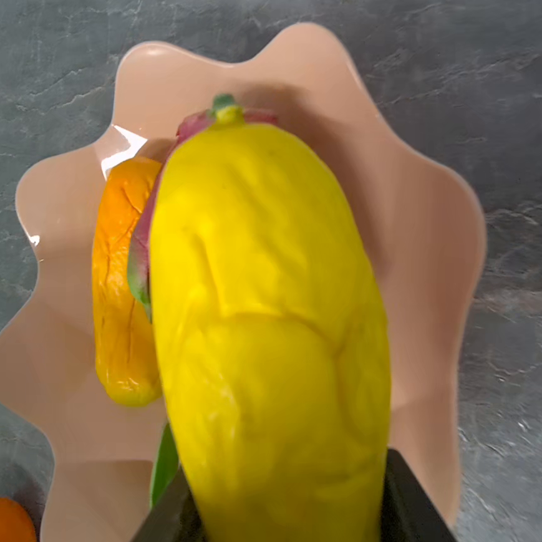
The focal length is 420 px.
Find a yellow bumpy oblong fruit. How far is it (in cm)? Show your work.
Pixel: (266, 295)
Edges: (163, 384), (389, 365)
Span in the image = sqrt((389 - 163)**2 + (384 - 365)**2) = 227 px
Actual span ~ 4.3 cm
Depth = focal length * actual span / span in the image = 420 * 4.3 / 227 = 8.0 cm
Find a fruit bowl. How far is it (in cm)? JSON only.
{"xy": [420, 217], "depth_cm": 16.5}
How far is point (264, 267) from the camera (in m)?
0.07
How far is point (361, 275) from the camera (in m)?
0.08
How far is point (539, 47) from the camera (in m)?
0.20
